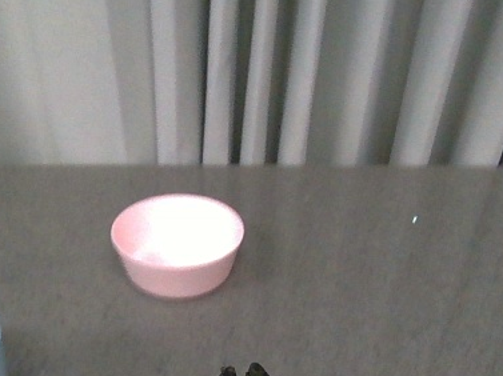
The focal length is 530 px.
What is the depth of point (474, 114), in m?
0.674
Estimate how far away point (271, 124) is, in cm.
69.6
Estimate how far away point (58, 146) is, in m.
0.714
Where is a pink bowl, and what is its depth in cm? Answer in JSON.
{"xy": [175, 242], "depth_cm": 54.2}
